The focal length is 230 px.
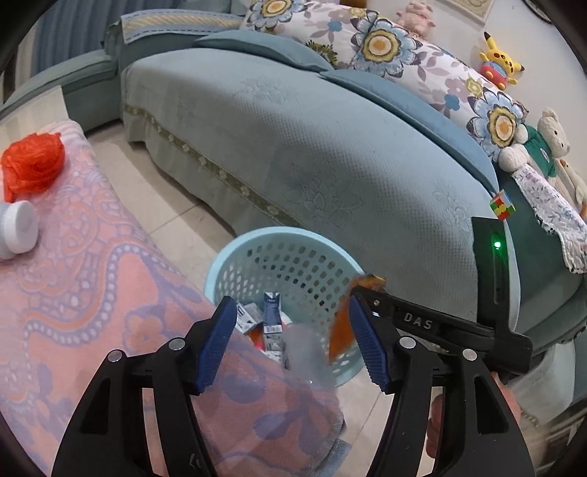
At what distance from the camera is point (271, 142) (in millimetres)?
392

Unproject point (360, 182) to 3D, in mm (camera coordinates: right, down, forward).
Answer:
(110, -98, 347)

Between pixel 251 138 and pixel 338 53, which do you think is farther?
pixel 338 53

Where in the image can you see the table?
[73,294]

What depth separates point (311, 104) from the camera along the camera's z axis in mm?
391

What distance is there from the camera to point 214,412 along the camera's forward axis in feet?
0.274

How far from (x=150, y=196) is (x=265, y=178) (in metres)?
0.470

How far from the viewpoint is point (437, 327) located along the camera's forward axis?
0.117 metres

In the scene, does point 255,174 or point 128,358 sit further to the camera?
point 255,174

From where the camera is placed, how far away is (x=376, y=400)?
476 millimetres

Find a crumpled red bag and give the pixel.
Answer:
[33,165]

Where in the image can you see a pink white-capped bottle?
(17,229)

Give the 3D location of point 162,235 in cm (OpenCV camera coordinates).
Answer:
(-38.1, -2.2, 58.2)

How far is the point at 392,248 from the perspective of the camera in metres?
0.381

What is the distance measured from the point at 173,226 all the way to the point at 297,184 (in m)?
0.420

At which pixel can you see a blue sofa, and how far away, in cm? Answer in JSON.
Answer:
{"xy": [312, 147], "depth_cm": 35.7}

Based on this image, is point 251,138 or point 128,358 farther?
point 251,138

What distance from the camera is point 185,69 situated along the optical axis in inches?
16.75

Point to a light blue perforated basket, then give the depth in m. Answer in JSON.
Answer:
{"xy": [279, 250], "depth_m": 0.404}

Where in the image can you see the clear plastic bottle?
(308, 360)

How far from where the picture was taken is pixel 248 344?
0.404ft

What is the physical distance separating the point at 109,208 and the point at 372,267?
42.8cm

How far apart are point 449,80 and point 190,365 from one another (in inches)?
38.79
